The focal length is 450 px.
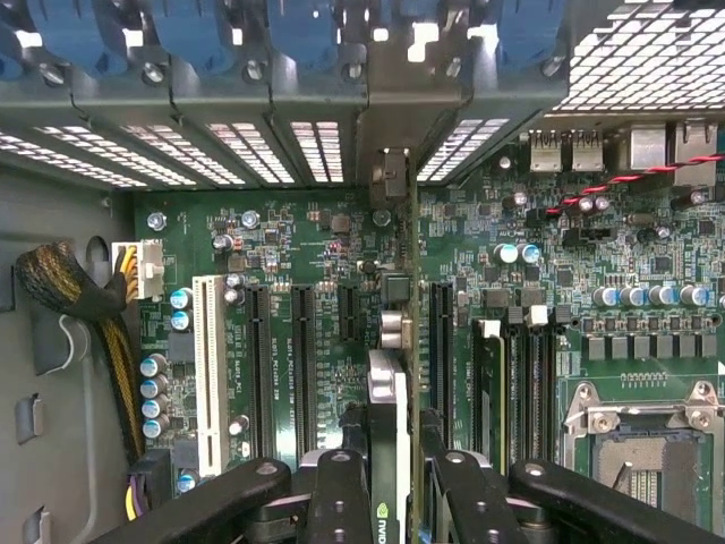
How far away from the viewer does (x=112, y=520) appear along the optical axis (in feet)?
0.613

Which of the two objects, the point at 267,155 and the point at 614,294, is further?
the point at 614,294

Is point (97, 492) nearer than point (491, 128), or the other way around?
point (491, 128)

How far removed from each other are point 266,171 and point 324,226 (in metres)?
0.044

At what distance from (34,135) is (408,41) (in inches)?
3.70

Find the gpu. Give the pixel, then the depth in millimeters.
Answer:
[390, 452], 128 millimeters

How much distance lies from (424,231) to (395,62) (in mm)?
114

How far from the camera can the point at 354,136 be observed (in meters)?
0.120

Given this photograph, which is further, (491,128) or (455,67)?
(491,128)

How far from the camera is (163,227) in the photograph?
0.651ft

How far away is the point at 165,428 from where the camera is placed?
20.0 centimetres

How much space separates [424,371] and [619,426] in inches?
3.73

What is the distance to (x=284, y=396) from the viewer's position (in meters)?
0.203

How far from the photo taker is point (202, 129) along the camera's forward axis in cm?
10.9

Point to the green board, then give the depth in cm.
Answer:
(296, 243), 20.1 cm

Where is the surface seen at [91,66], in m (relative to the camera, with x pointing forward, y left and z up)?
(0.084, 0.052, 0.040)

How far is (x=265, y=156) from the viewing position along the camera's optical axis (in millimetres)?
140

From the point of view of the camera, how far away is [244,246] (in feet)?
0.656

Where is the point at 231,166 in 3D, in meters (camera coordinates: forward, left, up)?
(0.151, 0.044, 0.038)
